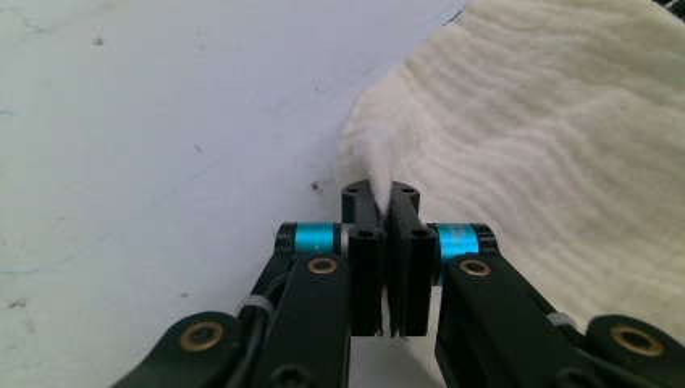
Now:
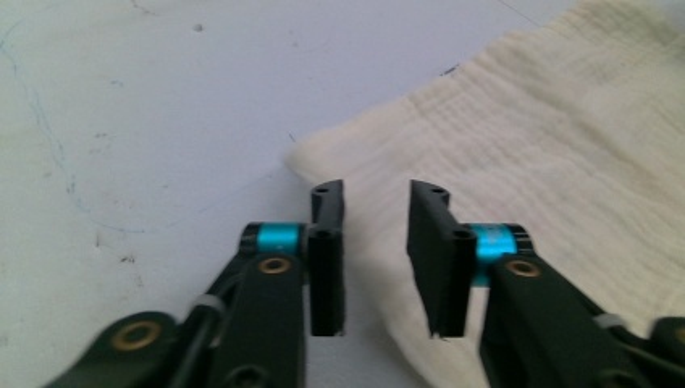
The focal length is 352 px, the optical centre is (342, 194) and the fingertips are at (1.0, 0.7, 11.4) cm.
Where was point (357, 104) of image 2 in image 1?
[269, 103]
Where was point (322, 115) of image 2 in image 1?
[231, 120]
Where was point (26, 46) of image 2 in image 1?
out of view
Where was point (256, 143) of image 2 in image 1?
[160, 160]
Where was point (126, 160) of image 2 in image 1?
[18, 196]
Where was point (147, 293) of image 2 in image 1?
[40, 338]
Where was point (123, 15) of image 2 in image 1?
[14, 37]
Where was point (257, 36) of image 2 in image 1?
[162, 43]
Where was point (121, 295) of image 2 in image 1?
[11, 344]
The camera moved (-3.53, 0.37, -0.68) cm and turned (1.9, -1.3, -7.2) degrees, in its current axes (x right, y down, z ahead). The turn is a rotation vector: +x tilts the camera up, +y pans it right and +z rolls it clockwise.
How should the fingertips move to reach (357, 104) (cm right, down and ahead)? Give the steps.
Same point in image 1: (269, 103)
Lens distortion: small
Corrected for the turn = (269, 103) rotated by (-1.9, 1.3, 7.2) degrees = (289, 108)
Disparity in x = 289 − 357 = -68 px
Pixels from centre = 289 − 342 = -53 px
Depth = (focal length × move right − pixels from centre × move ahead) / disparity = (352 × (-3.53) − (-53) × (-0.68)) / (-68) = (-1242.56 − 36.04) / (-68) = -1278.6 / (-68) = 18.8 cm
Right of the camera = (x − centre x) × depth / focal length = (357 − 342) × 18.8 / 352 = 0.8 cm
Down from the camera = (y − centre y) × depth / focal length = (104 − 194) × 18.8 / 352 = -4.8 cm
From the fingertips = (right, down, depth) − fingertips = (0.8, -4.8, 18.8) − (1.0, 0.7, 11.4) = (-0.2, -5.5, 7.4) cm
Between the fingers? no
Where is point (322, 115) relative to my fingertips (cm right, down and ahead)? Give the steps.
Same point in image 1: (231, 120)
Lens distortion: small
Corrected for the turn = (231, 120) rotated by (-1.9, 1.3, 7.2) degrees = (250, 120)
Disparity in x = 250 − 322 = -72 px
Pixels from centre = 250 − 342 = -92 px
Depth = (focal length × move right − pixels from centre × move ahead) / disparity = (352 × (-3.53) − (-92) × (-0.68)) / (-72) = (-1242.56 − 62.56) / (-72) = -1305.12 / (-72) = 18.1 cm
Right of the camera = (x − centre x) × depth / focal length = (322 − 342) × 18.1 / 352 = -1.0 cm
Down from the camera = (y − centre y) × depth / focal length = (115 − 194) × 18.1 / 352 = -4.1 cm
From the fingertips = (right, down, depth) − fingertips = (-1.0, -4.1, 18.1) − (1.0, 0.7, 11.4) = (-2.0, -4.8, 6.7) cm
Between the fingers? no
